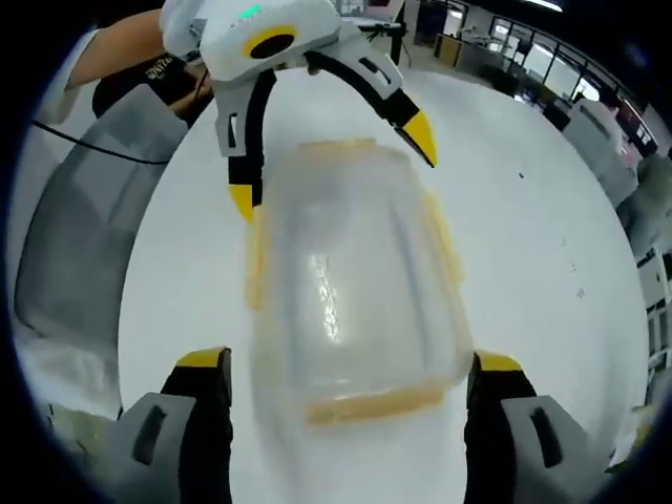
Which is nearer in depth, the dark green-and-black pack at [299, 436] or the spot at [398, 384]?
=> No dark green-and-black pack in view, so I can't say.
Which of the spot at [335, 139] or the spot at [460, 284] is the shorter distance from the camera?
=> The spot at [460, 284], by the look of it.
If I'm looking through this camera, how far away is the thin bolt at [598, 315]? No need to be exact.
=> I don't see any thin bolt in this image.
